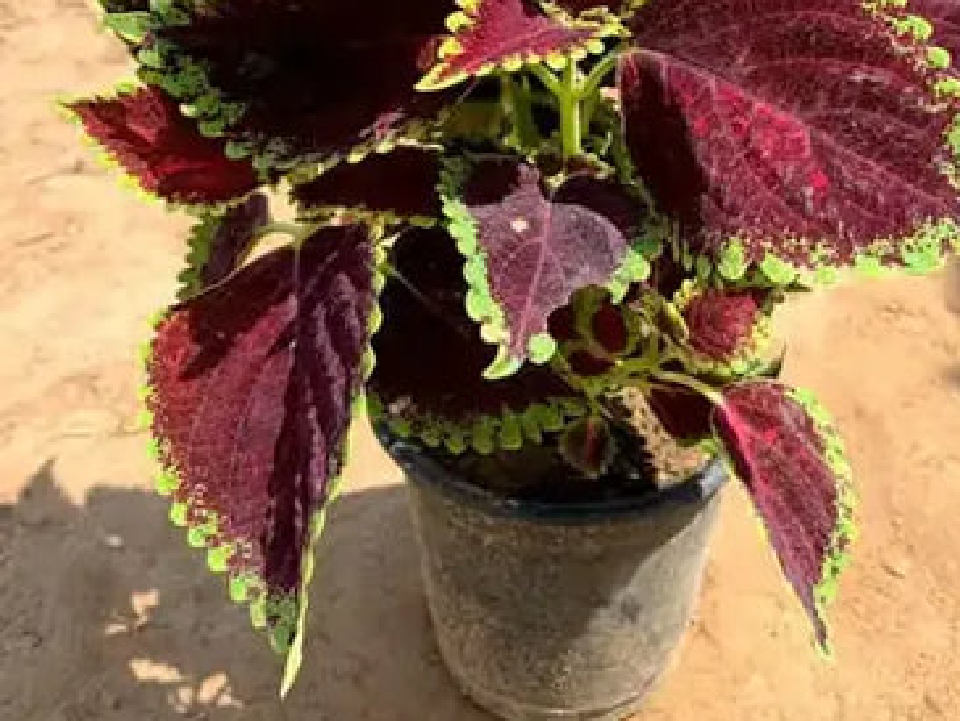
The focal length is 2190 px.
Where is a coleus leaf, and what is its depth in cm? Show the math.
Location: (266, 414)
Opposite edges: (288, 246), (288, 682)
Size in pixels = 682 - 246 = 436 px
True size ~ 20.2 cm
Distance from the camera = focal length * true size / size in pixels = 2190 * 20.2 / 436 = 101.5 cm
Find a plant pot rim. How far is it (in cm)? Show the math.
Location: (540, 506)
Opposite edges: (393, 461), (719, 490)
Size in pixels = sqrt((719 - 393)**2 + (490 - 461)**2) = 327 px
True size ~ 17.9 cm
Distance from the camera = focal length * true size / size in pixels = 2190 * 17.9 / 327 = 119.9 cm
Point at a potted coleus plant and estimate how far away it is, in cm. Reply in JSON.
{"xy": [569, 103], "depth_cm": 106.1}
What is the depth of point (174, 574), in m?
1.50
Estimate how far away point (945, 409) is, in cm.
168.1
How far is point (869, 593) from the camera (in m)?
1.48
